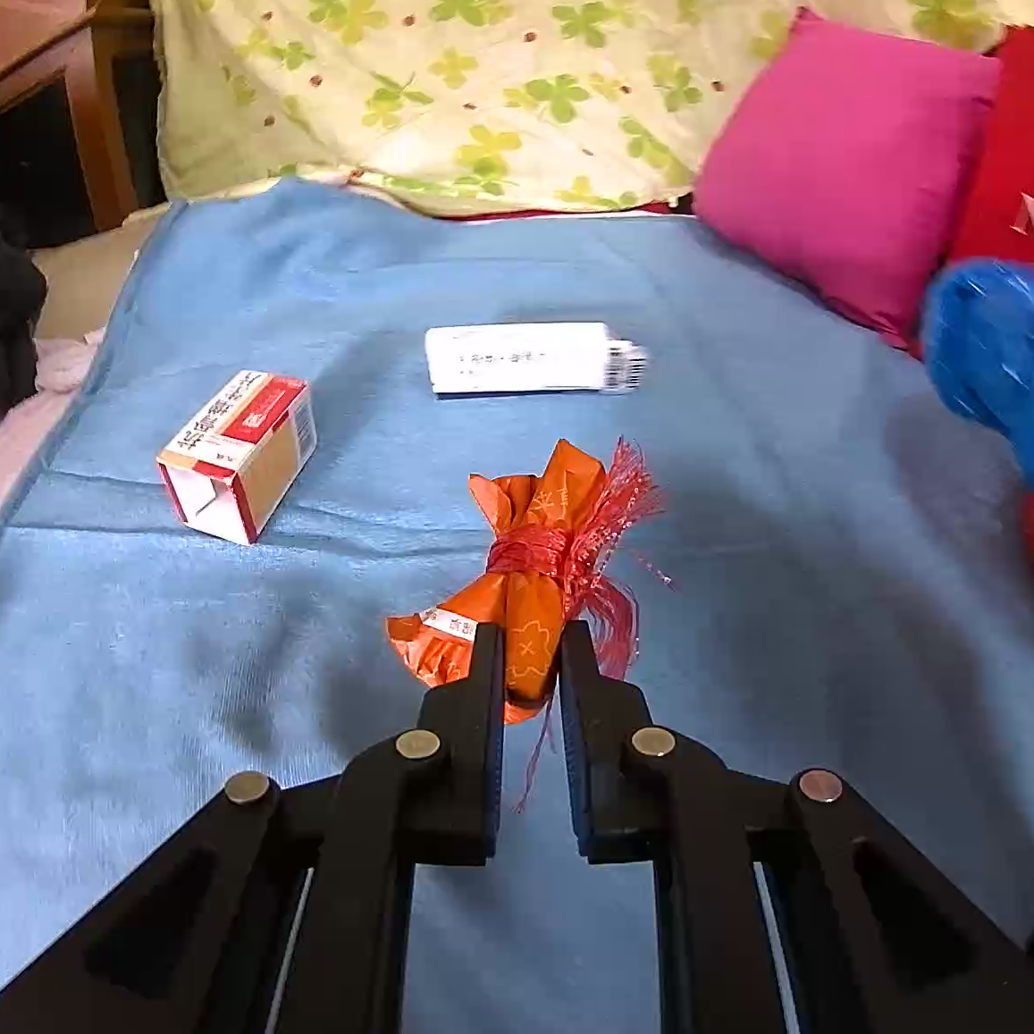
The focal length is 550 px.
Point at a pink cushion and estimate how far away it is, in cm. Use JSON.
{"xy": [847, 162], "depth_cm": 36.4}
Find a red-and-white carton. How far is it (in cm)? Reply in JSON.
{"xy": [239, 457], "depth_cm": 22.5}
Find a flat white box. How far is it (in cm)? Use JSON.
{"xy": [525, 358], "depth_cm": 30.3}
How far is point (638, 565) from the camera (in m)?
0.237
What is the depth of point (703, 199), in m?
0.573
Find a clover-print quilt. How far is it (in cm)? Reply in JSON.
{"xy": [481, 37], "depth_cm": 63.4}
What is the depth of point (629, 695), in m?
0.091
